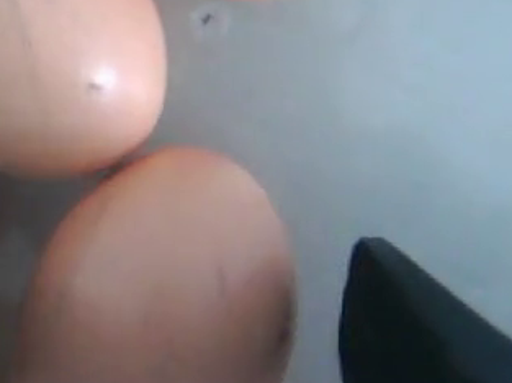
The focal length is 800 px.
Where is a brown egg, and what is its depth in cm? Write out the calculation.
Position in the image: (156, 329)
Endpoints: (27, 302), (286, 364)
Span in pixels = √((286 - 27)² + (364 - 302)²) = 266 px
Actual span ≈ 3.8 cm
Distance = focal length × actual span / span in pixels = 800 × 3.8 / 266 = 11.4 cm
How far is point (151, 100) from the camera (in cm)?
12.2
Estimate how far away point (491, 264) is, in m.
0.144
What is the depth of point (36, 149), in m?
0.117
